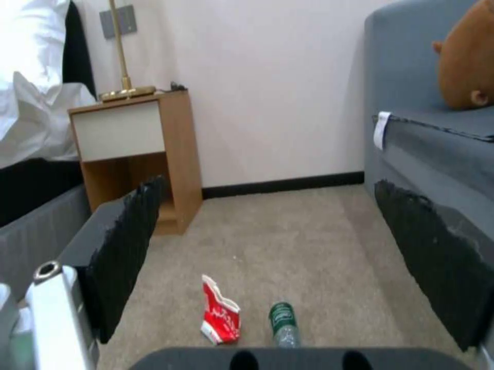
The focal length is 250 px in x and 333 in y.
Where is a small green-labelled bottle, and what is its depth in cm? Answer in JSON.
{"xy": [283, 322], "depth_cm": 53.7}
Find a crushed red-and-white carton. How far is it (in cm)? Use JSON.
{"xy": [220, 317], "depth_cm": 62.4}
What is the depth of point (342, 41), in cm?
111.5
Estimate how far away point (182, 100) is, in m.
1.16
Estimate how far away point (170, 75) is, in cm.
125.5
